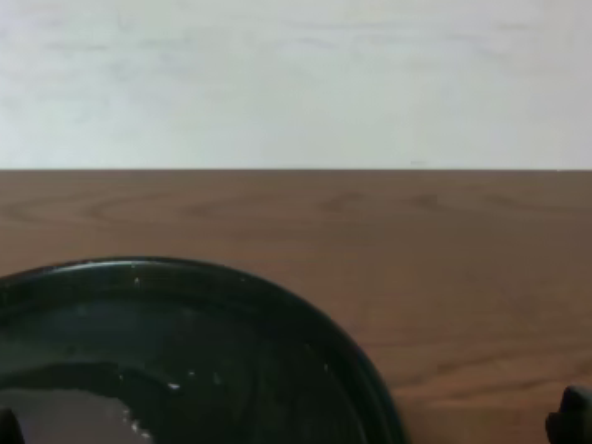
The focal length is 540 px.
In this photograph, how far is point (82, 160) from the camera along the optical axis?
0.628 m

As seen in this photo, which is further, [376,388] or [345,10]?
[345,10]

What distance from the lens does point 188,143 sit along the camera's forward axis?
2.011 ft

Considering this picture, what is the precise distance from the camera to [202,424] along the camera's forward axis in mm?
294

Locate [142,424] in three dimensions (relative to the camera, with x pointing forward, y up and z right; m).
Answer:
(0.294, -0.114, -0.086)

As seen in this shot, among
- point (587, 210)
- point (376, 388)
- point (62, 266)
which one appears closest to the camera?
point (376, 388)

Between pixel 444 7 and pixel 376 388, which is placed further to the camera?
pixel 444 7

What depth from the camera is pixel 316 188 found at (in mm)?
582

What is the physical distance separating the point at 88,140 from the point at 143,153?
65mm

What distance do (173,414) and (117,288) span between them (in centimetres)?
12.9

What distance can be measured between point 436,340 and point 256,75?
1.115 ft

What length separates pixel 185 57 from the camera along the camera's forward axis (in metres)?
0.569

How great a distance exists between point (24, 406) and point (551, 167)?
1.825 feet

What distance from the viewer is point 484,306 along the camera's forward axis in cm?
40.0

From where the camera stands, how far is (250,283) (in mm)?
391

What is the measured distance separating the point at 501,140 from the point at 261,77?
26.5 centimetres

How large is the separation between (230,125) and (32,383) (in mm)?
358

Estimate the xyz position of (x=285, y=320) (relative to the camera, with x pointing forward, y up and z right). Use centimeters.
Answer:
(36.8, -6.7, -0.8)

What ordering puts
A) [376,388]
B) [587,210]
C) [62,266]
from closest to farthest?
1. [376,388]
2. [62,266]
3. [587,210]

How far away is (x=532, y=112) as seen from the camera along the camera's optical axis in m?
0.577

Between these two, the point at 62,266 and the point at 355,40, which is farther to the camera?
the point at 355,40

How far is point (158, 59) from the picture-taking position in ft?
1.870

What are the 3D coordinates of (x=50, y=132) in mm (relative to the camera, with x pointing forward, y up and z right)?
(614, 104, -283)
